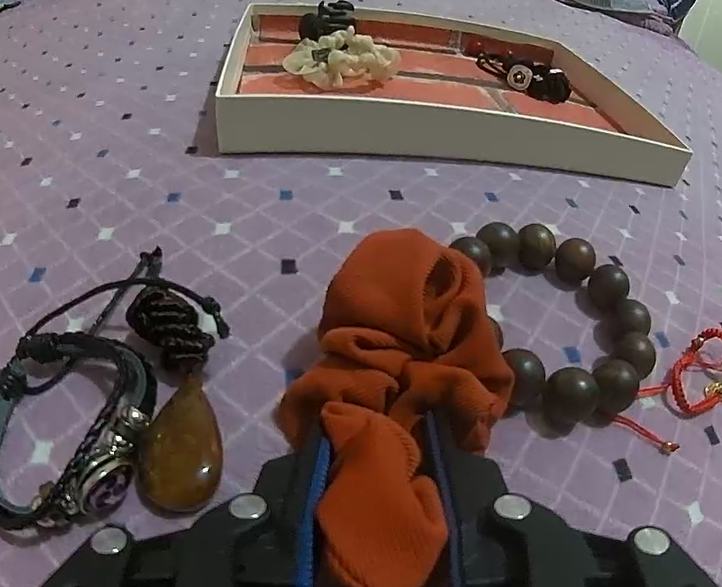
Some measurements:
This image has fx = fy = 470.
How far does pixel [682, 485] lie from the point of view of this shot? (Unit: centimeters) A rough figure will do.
Roughly 13 centimeters from the viewpoint.

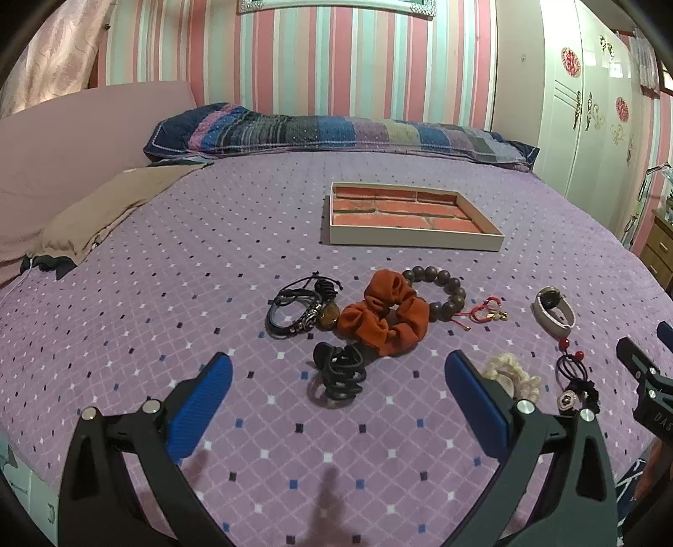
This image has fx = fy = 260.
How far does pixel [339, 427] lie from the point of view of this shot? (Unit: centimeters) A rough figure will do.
Roughly 19 centimeters from the viewpoint.

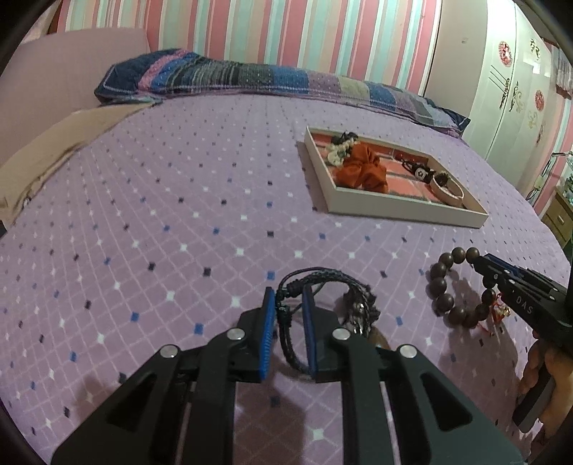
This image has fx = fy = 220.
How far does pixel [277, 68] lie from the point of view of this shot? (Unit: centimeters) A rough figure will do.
Roughly 87 centimeters from the viewpoint.

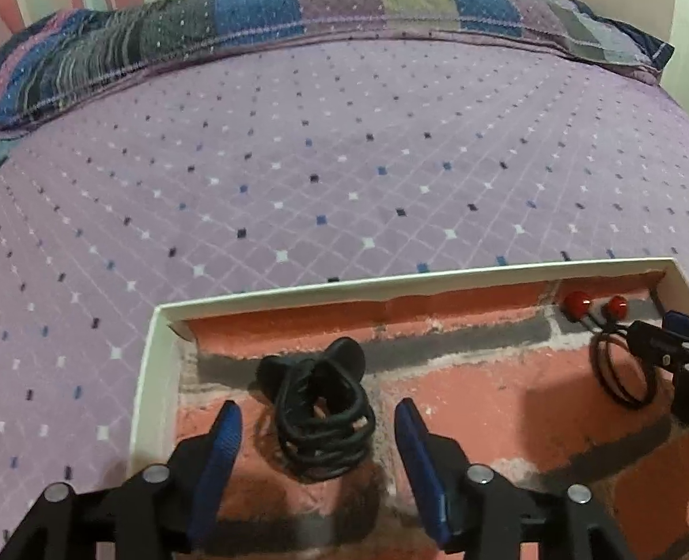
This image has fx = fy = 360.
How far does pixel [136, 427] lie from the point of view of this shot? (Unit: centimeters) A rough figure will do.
Roughly 11 centimeters from the viewpoint.

